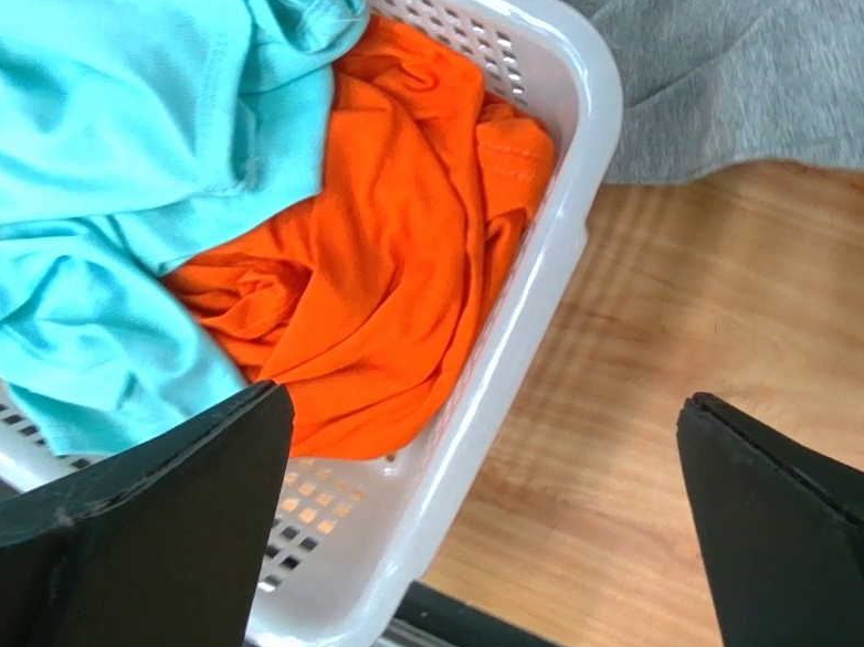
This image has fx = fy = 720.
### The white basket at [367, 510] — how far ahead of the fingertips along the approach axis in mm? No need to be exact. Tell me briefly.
71 mm forward.

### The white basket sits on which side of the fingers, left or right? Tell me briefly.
Left, as far as I can tell.

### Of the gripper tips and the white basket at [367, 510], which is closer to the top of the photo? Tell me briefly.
The gripper tips are closer to the top edge than the white basket at [367, 510].

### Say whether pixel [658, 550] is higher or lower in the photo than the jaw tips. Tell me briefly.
In the photo, pixel [658, 550] appears lower than the jaw tips.

